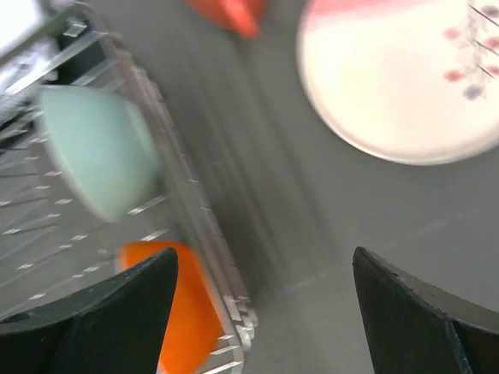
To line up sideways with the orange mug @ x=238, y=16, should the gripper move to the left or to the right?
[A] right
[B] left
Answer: B
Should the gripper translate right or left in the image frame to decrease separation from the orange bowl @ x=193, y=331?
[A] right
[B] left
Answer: B
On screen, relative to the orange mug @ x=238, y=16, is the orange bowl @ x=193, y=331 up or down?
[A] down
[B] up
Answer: A
